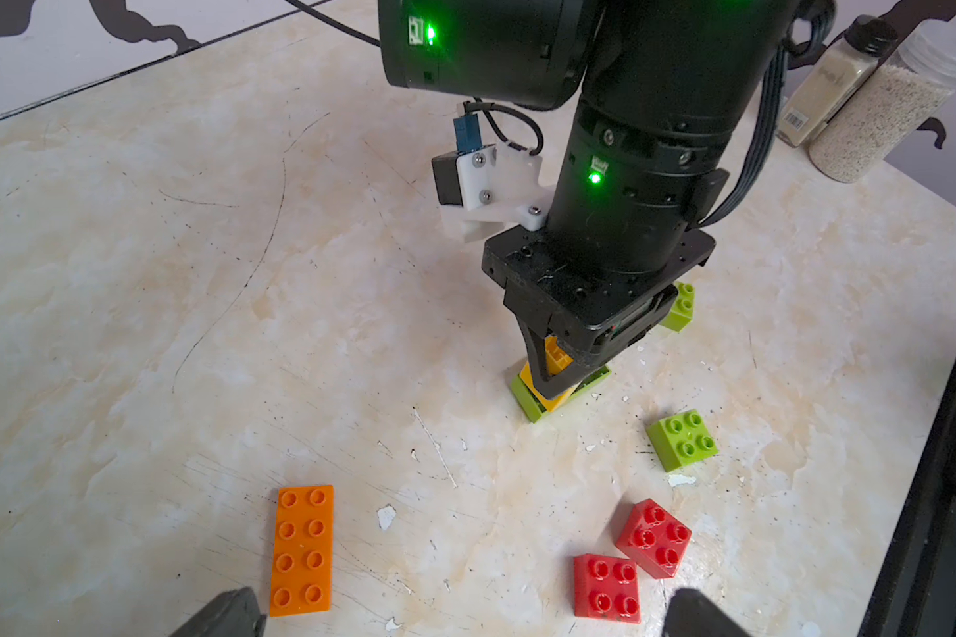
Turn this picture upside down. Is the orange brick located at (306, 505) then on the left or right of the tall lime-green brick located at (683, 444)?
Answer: right
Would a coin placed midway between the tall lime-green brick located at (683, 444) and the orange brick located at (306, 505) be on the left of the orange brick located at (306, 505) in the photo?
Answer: no
